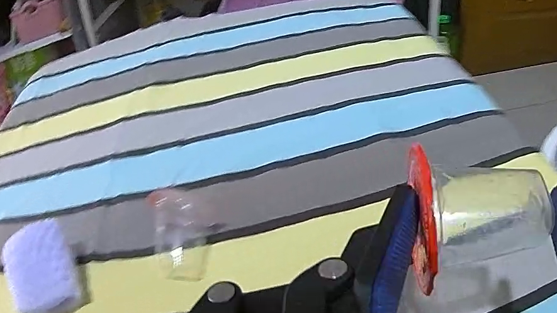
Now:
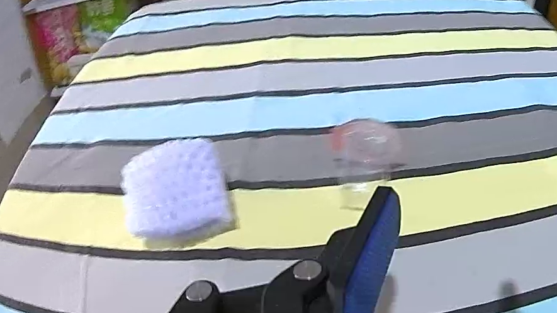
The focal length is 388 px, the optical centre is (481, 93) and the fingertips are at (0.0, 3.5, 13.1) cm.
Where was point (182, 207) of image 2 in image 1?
[39, 289]
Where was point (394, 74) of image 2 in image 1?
[238, 116]
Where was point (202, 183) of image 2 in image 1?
[51, 265]
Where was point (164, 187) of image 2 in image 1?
[25, 271]
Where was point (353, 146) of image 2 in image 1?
[164, 215]
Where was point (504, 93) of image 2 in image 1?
[347, 123]
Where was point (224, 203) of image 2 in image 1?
[72, 281]
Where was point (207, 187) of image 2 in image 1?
[55, 269]
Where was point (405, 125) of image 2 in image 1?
[234, 177]
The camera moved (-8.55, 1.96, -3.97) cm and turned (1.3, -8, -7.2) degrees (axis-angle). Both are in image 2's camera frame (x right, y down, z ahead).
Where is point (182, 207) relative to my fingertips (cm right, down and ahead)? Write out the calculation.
Same point in image 1: (39, 289)
Lens distortion: too large to triangulate
Depth ≈ 15.0 cm
Right of the camera ≈ -15.5 cm
Down from the camera ≈ 5.9 cm
From the fingertips = (right, down, depth) − fingertips = (-15.5, 5.9, 15.0) − (0.0, 3.5, 13.1) = (-15.5, 2.4, 1.9) cm
Would the fingertips close on that exact spot? no
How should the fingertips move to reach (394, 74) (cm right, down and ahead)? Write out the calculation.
Same point in image 1: (238, 116)
Lens distortion: too large to triangulate
Depth ≈ 33.7 cm
Right of the camera = (x − centre x) × depth / focal length = (394 − 481) × 33.7 / 388 = -7.6 cm
Down from the camera = (y − centre y) × depth / focal length = (74 − 93) × 33.7 / 388 = -1.7 cm
From the fingertips = (right, down, depth) − fingertips = (-7.6, -1.7, 33.7) − (0.0, 3.5, 13.1) = (-7.6, -5.2, 20.6) cm
Would the fingertips close on that exact spot? no
